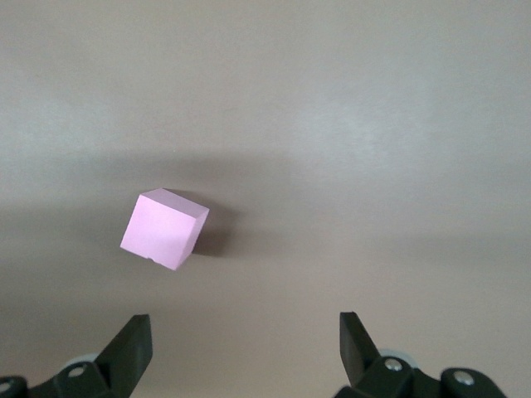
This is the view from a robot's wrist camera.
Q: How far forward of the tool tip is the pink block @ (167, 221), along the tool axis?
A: About 16.7 centimetres.
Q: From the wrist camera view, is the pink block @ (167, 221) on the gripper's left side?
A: Yes.
